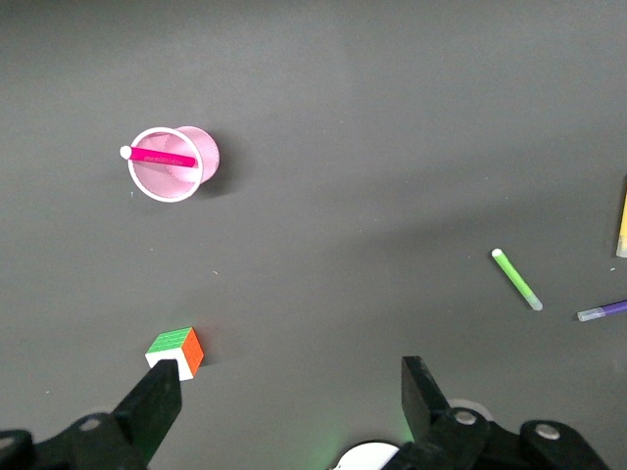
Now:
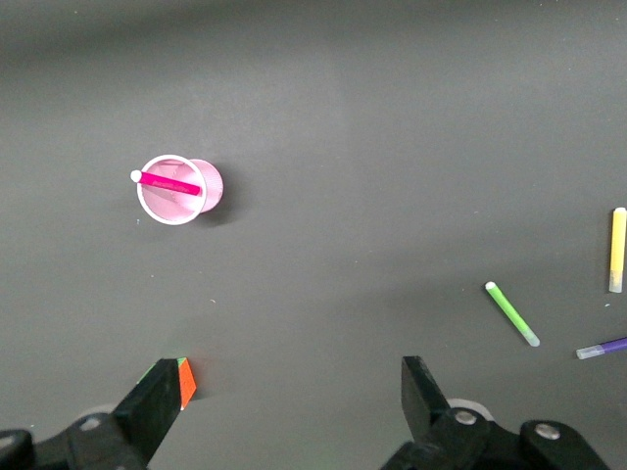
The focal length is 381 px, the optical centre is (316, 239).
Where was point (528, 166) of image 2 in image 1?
[544, 128]
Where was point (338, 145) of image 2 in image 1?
[341, 108]
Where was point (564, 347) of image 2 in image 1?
[566, 310]
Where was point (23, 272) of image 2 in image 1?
[17, 248]
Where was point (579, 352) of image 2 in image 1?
[580, 314]
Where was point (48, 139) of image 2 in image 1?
[25, 107]
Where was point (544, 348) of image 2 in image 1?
[546, 311]
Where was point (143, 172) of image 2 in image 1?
[133, 148]
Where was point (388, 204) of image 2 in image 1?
[394, 170]
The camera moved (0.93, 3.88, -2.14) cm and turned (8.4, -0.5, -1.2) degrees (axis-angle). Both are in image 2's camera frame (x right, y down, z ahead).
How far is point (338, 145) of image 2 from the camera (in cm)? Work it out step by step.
In image 1: (341, 108)
Lens distortion: small
With the camera's turn undone = (341, 108) rotated by (-8.4, 0.5, 1.2) degrees = (345, 168)
Parallax in y = 168 - 145 = 23 px
Pixels from centre = 168 - 239 = -71 px
Depth = (focal length × move down - pixels from centre × move ahead) / parallax = (381 × 3.88 - (-71) × (-2.14)) / 23 = (1478.28 - 151.94) / 23 = 1326.34 / 23 = 57.7 cm
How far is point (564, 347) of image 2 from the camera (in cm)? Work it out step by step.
In image 1: (566, 310)
Lens distortion: small
With the camera's turn undone = (566, 310) rotated by (-8.4, 0.5, 1.2) degrees = (579, 376)
Parallax in y = 376 - 347 = 29 px
Pixels from centre = 376 - 239 = 137 px
Depth = (focal length × move down - pixels from centre × move ahead) / parallax = (381 × 3.88 - 137 × (-2.14)) / 29 = (1478.28 - (-293.18)) / 29 = 1771.46 / 29 = 61.1 cm
